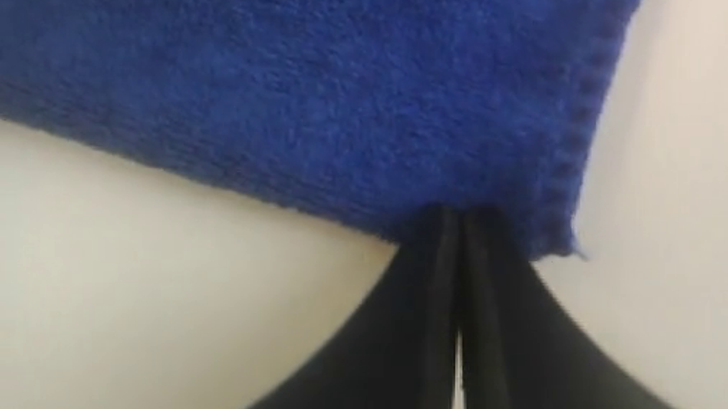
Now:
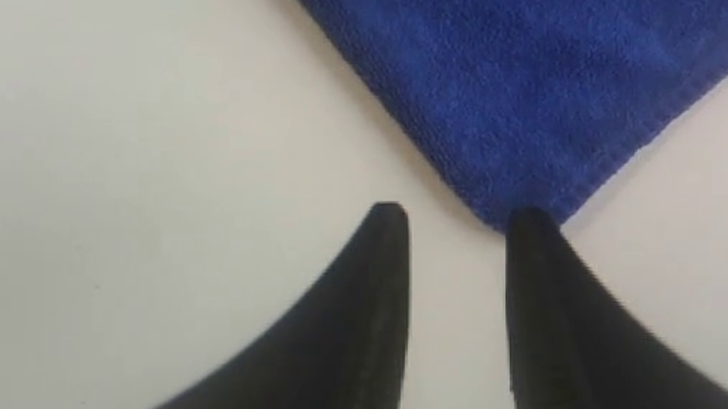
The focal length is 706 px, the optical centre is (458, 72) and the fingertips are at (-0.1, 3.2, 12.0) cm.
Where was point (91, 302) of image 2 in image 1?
out of view
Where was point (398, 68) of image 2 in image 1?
[219, 138]
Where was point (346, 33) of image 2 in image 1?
[117, 138]
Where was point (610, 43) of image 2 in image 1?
out of view
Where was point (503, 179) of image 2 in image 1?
[459, 194]
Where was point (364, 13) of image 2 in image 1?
[124, 98]
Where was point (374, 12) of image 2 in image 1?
[138, 85]
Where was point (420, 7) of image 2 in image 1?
[200, 32]
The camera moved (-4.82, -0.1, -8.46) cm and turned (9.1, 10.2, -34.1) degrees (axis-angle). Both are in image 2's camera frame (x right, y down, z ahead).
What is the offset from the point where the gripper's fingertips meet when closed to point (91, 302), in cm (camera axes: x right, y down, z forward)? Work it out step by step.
Same point in image 1: out of view, so can't triangulate
Depth ≈ 19.2 cm
Right of the camera = (x - centre x) * depth / focal length = (91 - 458) * 19.2 / 706 = -10.0 cm
Down from the camera = (y - centre y) * depth / focal length = (302 - 72) * 19.2 / 706 = 6.3 cm
From the fingertips = (right, down, depth) - fingertips = (-10.0, 6.3, 19.2) - (-0.1, 3.2, 12.0) = (-9.9, 3.1, 7.2) cm
Would the fingertips close on that exact spot? no
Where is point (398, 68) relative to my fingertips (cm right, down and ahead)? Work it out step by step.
Same point in image 1: (219, 138)
Lens distortion: small
With the camera's turn undone = (219, 138) rotated by (-9.1, -10.2, 34.1) degrees = (42, 57)
Parallax in x = 42 - 398 = -356 px
Pixels from centre = 42 - 458 = -416 px
Depth = (focal length * move right - pixels from centre * move ahead) / parallax = (706 * (-4.82) - (-416) * (-8.46)) / (-356) = (-3402.92 - 3519.36) / (-356) = -6922.28 / (-356) = 19.4 cm
Right of the camera = (x - centre x) * depth / focal length = (398 - 458) * 19.4 / 706 = -1.6 cm
Down from the camera = (y - centre y) * depth / focal length = (68 - 72) * 19.4 / 706 = -0.1 cm
From the fingertips = (right, down, depth) - fingertips = (-1.6, -0.1, 19.4) - (-0.1, 3.2, 12.0) = (-1.5, -3.3, 7.4) cm
Would the fingertips close on that exact spot? no
